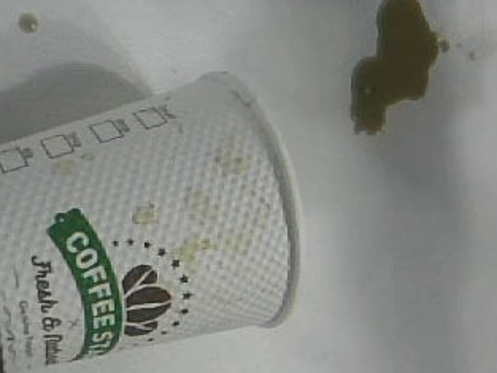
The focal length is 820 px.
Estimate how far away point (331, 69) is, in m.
0.362
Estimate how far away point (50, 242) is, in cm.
22.0
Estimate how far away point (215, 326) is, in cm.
25.1
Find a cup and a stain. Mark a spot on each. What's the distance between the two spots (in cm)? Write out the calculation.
Cup: at (137, 224), depth ≈ 22.6 cm
Stain: at (388, 78), depth ≈ 38.3 cm
Offset across the image ≈ 10.4 cm
Depth offset = 38.3 − 22.6 = 15.7 cm
Total distance = √(offset across the image² + depth offset²) = √(10.4² + 15.7²) = 18.8 cm
